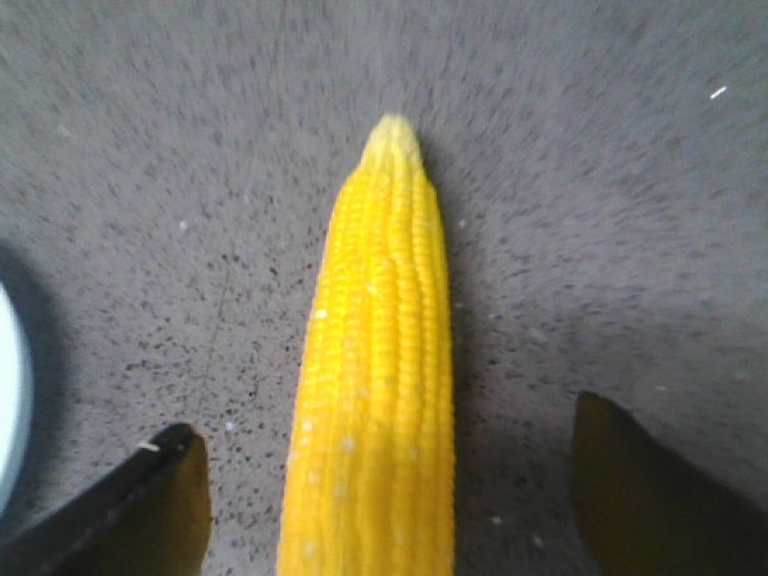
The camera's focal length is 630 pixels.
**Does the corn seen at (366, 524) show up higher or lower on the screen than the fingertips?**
Lower.

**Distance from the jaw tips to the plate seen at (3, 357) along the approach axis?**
~11.5 cm.

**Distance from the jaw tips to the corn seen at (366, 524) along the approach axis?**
~4.0 cm.

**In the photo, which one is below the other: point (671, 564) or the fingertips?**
Point (671, 564).

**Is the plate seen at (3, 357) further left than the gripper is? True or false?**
True.

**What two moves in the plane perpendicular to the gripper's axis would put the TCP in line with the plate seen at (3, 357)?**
14.5 cm left / 3.6 cm down.

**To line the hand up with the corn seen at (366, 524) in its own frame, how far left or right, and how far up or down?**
0.7 cm left / 4.8 cm down.

